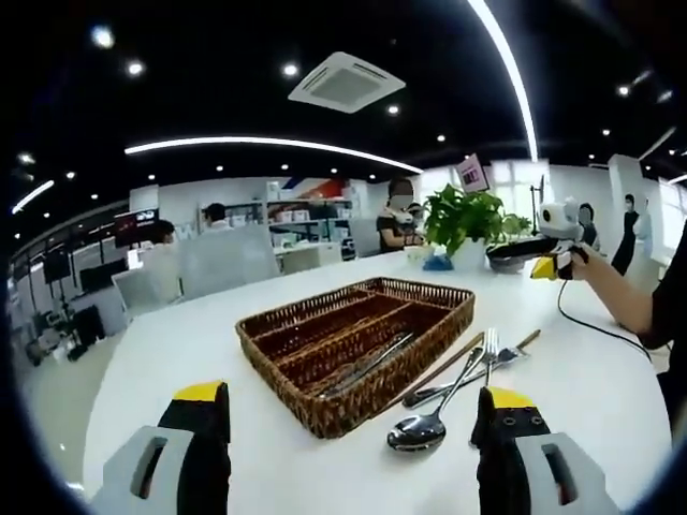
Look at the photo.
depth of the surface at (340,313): 15 in
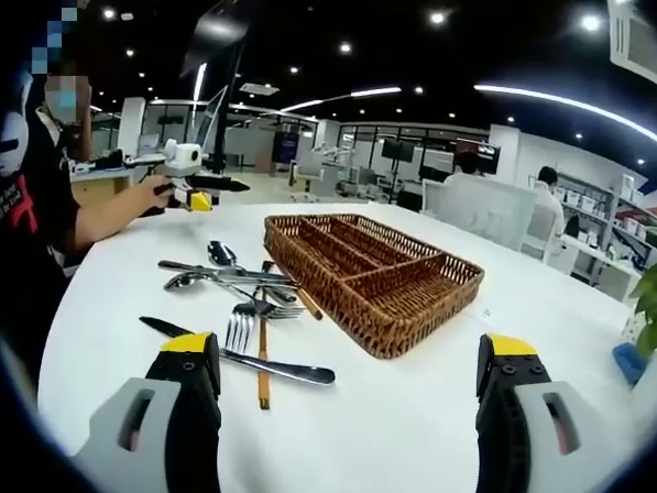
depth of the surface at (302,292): 12 in
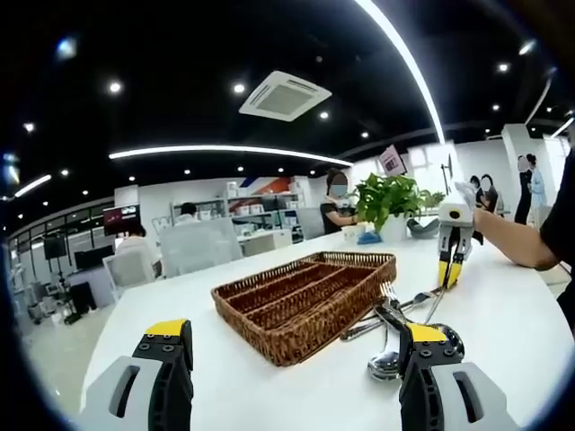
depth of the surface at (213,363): 8 in
